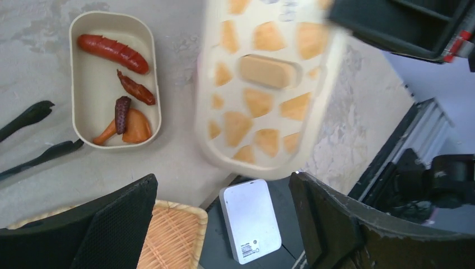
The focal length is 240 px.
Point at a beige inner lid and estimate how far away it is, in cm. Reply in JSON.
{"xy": [266, 71], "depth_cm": 17.6}
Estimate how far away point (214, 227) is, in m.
0.338
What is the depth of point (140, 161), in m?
0.342
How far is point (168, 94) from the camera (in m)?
0.378
